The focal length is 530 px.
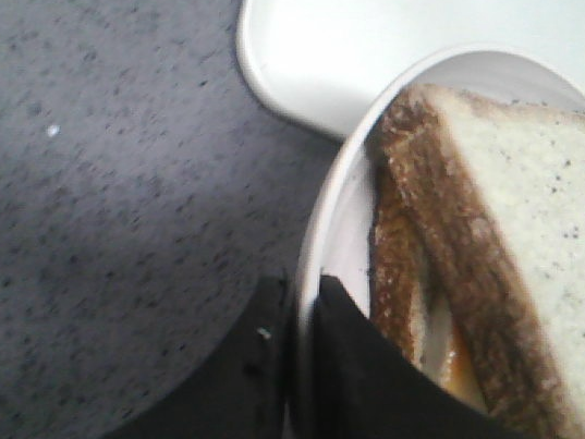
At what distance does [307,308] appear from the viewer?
0.343 feet

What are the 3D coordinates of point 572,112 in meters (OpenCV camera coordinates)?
(0.091, -0.035, 0.172)

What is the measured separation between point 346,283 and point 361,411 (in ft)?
0.26

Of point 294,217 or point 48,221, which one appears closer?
point 48,221

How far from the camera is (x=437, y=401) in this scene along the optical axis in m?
0.07

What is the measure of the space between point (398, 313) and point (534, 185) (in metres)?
0.05

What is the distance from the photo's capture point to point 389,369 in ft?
0.25

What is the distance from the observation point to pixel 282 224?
243mm

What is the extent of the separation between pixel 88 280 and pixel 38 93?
0.07 m

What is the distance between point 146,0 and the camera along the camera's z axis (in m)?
0.22

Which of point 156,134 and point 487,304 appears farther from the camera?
point 156,134

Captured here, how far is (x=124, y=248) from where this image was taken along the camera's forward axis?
20.0cm

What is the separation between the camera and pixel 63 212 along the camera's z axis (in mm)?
190

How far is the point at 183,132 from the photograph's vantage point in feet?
0.73

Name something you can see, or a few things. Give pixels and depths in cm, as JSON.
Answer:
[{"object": "thick speckled bread", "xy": [558, 202], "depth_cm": 14.1}]

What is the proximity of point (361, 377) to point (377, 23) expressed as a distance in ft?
0.88

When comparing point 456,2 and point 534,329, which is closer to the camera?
point 534,329

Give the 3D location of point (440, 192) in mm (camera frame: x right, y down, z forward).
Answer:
(36, -7, 130)
